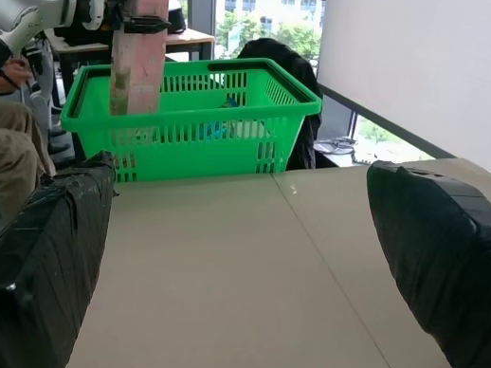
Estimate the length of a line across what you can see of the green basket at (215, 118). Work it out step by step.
Real span ≈ 38.0 cm
Endpoints: (63, 126), (313, 114)
Apparent span = √((313 - 63)² + (126 - 114)²) = 250 px
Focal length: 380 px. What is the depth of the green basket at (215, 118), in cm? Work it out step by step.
Distance = focal length · real span / apparent span = 380 · 38.0 / 250 = 57.8 cm
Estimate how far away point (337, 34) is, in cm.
114.3
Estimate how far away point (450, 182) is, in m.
0.077
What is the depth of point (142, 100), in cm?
62.5
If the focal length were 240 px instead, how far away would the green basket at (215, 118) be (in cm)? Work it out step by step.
Distance = focal length · real span / apparent span = 240 · 38.0 / 250 = 36.5 cm
